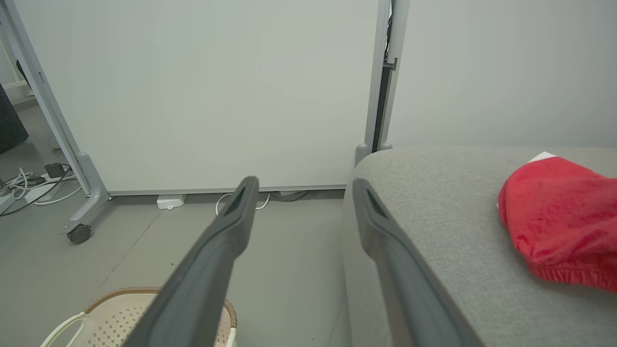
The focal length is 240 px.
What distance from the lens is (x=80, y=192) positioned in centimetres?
100.3

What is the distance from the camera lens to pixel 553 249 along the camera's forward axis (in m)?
0.204

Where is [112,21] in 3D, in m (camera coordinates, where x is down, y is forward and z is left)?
(-0.398, 0.586, 0.511)

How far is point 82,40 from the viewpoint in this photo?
0.606 m

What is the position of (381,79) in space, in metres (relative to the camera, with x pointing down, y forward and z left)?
(-0.276, 0.691, -0.211)

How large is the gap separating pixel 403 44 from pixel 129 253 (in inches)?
39.61

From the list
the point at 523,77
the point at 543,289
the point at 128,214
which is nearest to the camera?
the point at 543,289

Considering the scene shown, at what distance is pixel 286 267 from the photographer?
663 mm

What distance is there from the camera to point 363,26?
61.3 centimetres

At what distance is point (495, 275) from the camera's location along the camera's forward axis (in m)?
0.229

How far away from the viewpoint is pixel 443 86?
27.25 inches

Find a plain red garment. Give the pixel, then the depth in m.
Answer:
[564,219], 0.215 m

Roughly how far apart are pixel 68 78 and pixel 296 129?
0.685 metres

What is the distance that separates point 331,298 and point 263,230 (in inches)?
12.35

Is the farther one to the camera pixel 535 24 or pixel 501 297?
pixel 535 24

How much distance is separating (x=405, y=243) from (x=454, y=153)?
1.504 ft

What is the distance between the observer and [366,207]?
0.085m

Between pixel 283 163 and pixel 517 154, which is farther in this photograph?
pixel 283 163

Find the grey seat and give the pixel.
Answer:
(436, 204)
